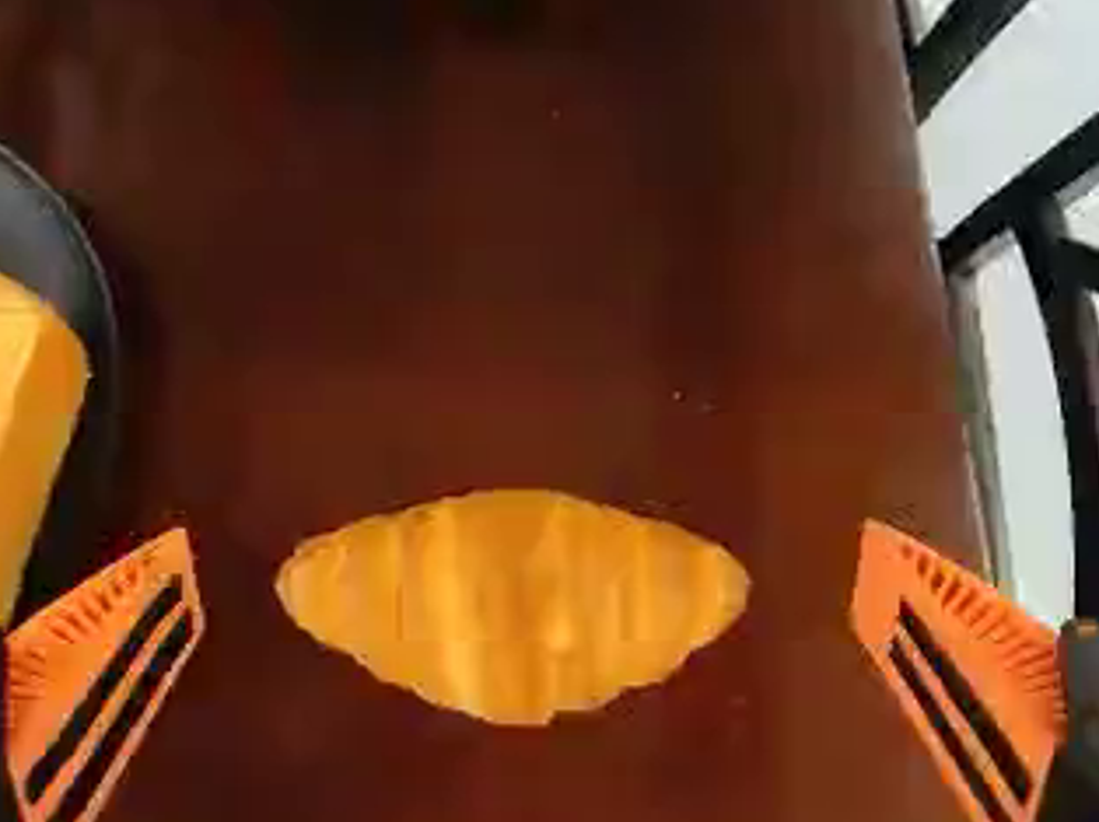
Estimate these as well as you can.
Judging by the image, how wide do you think the golden croissant at pixel column 512, row 606 is?
[a] 221 mm
[b] 120 mm
[c] 65 mm
c
How much does the golden croissant at pixel column 512, row 606 measure along its longest side?
[a] 289 mm
[b] 120 mm
[c] 78 mm
[d] 187 mm
b
Work out how far the golden croissant at pixel column 512, row 606 is from the camera's viewpoint.
[a] 238 mm
[b] 129 mm
a
